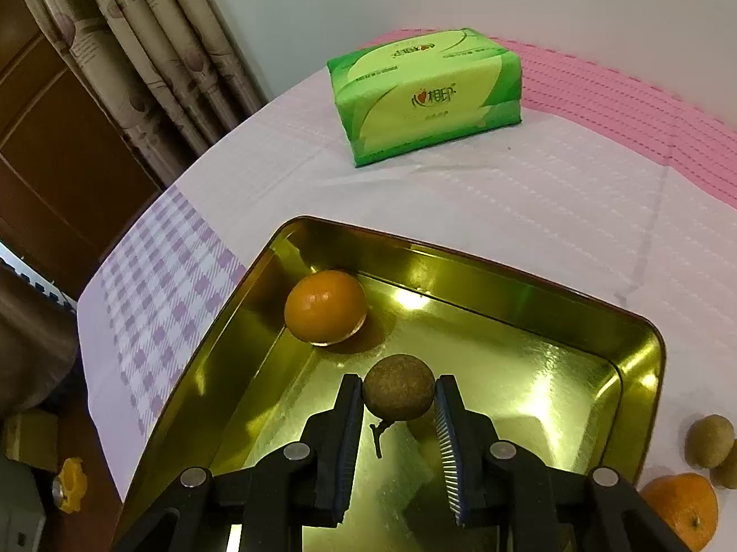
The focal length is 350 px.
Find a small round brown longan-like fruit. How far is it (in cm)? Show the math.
Location: (398, 389)
Edge pixels: (392, 354), (404, 420)
Span in pixels = sqrt((404 - 392)^2 + (420 - 354)^2) = 67 px
Physical span: about 2.3 cm
Depth = focal length * physical span / span in pixels = 350 * 2.3 / 67 = 12.0 cm
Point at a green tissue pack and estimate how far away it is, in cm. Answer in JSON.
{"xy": [427, 93], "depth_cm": 20.1}
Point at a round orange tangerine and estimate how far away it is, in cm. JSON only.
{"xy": [325, 307], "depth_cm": 15.1}
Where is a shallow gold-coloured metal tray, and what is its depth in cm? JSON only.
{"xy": [633, 382], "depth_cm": 11.5}
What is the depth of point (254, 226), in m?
0.239
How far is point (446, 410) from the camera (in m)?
0.098
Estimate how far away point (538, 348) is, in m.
0.151
